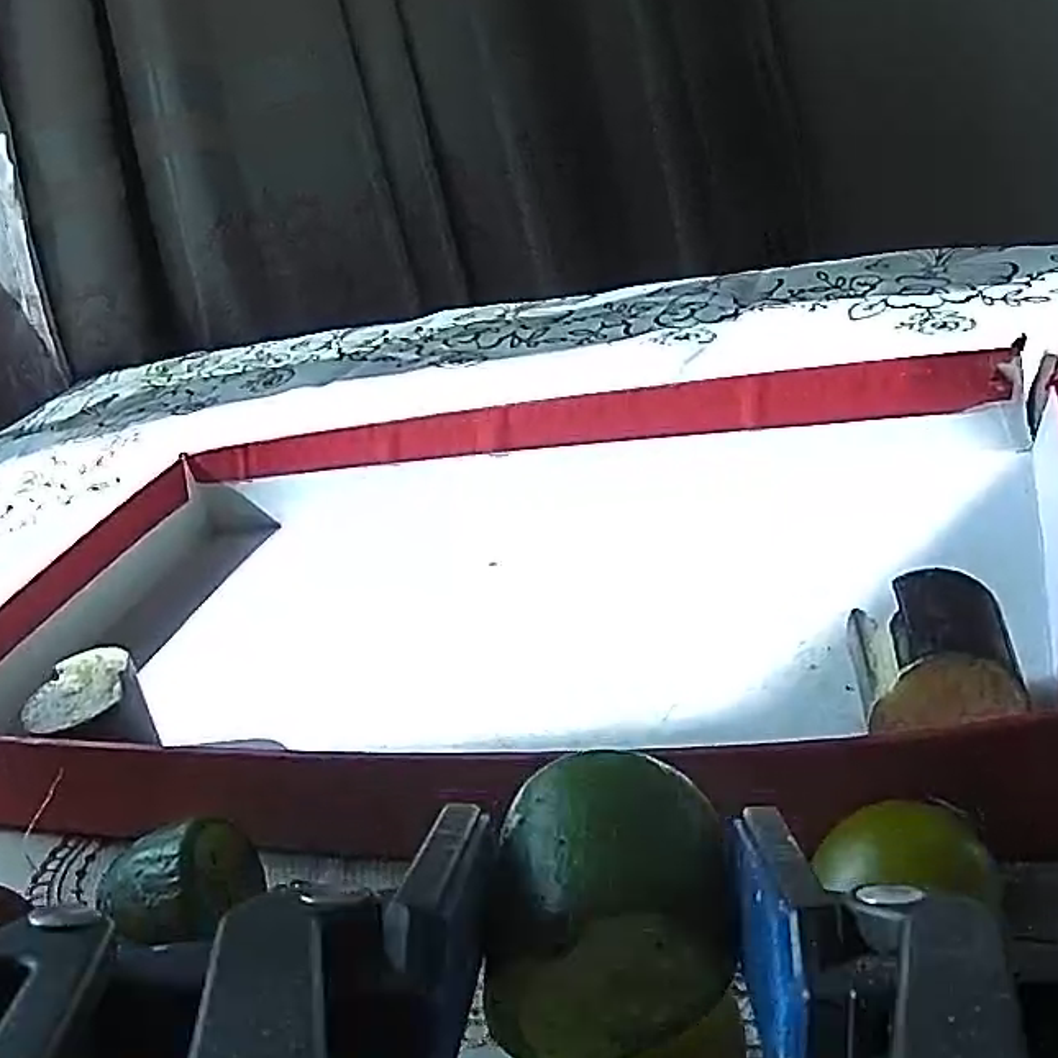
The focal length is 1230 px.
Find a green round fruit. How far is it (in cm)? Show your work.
Position in the image: (907, 839)
Edges: (824, 840), (991, 856)
Span in pixels = sqrt((991 - 824)^2 + (856 - 840)^2) = 168 px
Physical span ≈ 2.9 cm
Distance from the camera = focal length * physical span / span in pixels = 1230 * 2.9 / 168 = 21.2 cm
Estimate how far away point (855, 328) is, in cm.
53.7
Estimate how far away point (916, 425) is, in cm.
38.4
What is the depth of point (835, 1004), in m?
0.092
